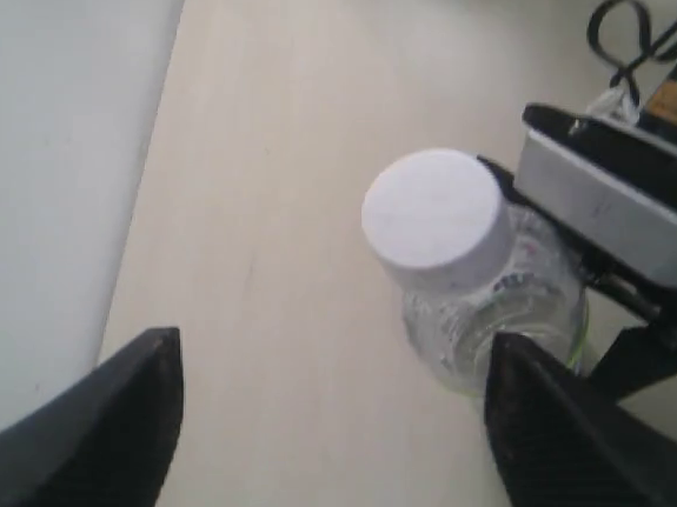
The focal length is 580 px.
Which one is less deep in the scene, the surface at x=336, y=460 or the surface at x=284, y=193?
surface at x=336, y=460
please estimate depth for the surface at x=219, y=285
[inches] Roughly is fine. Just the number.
19
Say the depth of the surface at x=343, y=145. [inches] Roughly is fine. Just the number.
19
